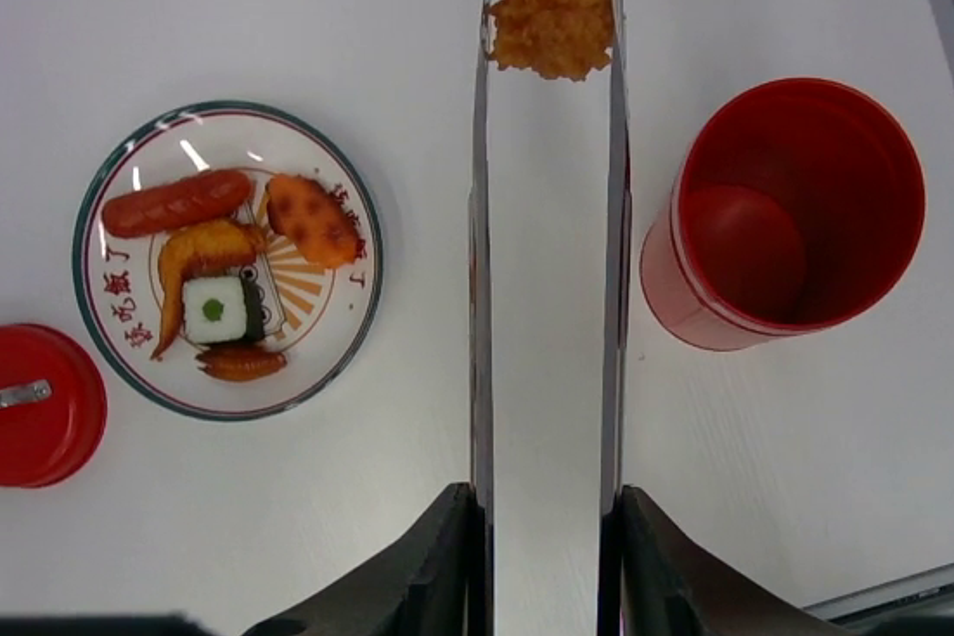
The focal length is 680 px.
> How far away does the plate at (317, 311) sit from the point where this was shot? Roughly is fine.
Roughly 44 centimeters.
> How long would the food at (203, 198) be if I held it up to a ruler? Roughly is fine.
Maybe 9 centimeters.
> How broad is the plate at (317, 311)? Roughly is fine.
20 centimeters, roughly.
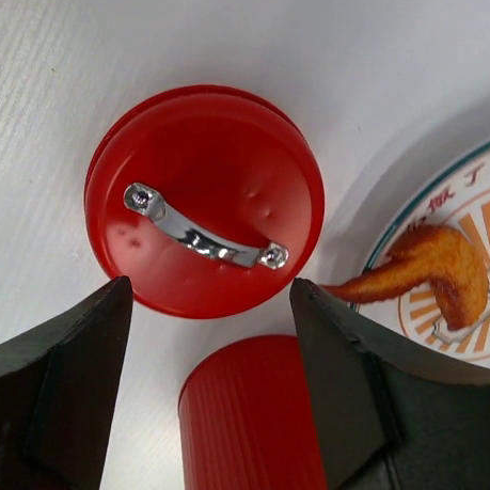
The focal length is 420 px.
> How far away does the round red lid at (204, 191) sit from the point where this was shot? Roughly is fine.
Roughly 17 centimeters.
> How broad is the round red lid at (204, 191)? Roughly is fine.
10 centimeters, roughly.
